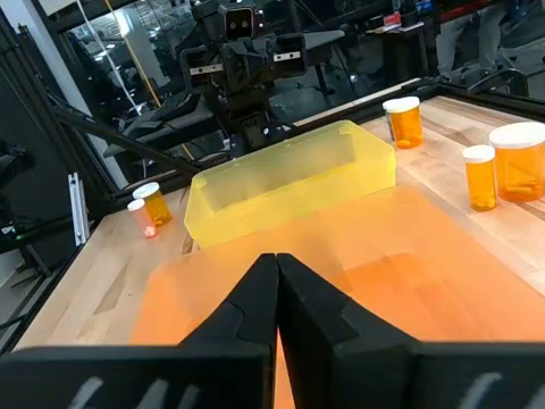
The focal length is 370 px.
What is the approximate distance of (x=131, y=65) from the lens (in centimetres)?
343.6

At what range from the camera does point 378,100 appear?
799 millimetres

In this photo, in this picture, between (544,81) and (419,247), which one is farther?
(544,81)

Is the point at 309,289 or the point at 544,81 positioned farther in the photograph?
the point at 544,81

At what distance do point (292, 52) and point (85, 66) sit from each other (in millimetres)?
3444

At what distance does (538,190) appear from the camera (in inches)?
14.80

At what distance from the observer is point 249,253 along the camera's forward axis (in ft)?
1.248

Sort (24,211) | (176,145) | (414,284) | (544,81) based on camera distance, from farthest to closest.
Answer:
(544,81) > (176,145) > (24,211) > (414,284)

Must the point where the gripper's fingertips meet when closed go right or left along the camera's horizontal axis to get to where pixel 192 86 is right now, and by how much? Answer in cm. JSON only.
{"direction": "left", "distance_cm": 11.6}

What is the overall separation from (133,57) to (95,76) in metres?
0.402

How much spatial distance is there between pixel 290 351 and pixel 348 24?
3.557m

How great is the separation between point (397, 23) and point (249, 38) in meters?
2.360

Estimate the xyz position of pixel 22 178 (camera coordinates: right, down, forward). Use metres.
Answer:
(-0.618, -0.063, 0.866)

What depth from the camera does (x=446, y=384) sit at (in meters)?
0.038

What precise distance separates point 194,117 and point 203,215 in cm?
68.1

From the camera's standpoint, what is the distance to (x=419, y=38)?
2.396 meters

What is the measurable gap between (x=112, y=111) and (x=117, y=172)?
3.041 m

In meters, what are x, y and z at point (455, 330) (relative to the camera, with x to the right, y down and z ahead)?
(0.132, 0.091, 0.276)

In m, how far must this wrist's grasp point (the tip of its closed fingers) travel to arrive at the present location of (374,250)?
0.295

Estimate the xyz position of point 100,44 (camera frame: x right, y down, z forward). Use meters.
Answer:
(-1.598, -1.482, 3.313)

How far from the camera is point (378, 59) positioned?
319.7 centimetres

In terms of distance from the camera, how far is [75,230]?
2.217 feet

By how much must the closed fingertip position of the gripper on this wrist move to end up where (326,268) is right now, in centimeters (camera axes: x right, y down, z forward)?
(5.2, 4.7, 27.4)

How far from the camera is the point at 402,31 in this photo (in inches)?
93.56

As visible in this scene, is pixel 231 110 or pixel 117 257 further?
pixel 231 110

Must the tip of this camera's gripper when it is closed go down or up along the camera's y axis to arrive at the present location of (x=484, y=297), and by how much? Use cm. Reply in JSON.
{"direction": "down", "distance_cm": 5.2}

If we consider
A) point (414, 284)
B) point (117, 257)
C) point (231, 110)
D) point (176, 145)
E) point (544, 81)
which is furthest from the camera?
point (544, 81)
